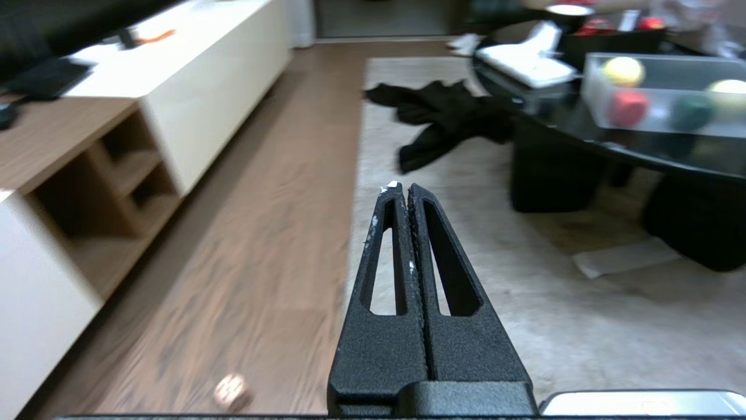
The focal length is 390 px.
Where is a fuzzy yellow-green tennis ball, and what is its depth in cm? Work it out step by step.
Location: (622, 69)
Edges: (623, 57), (623, 87)
Size in pixels = 87 - 57 = 30 px
Actual size ≈ 5.3 cm
Depth = focal length × actual size / size in pixels = 390 × 5.3 / 30 = 68.9 cm
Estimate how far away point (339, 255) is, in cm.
102.5
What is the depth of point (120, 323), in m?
0.889
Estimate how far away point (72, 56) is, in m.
1.053
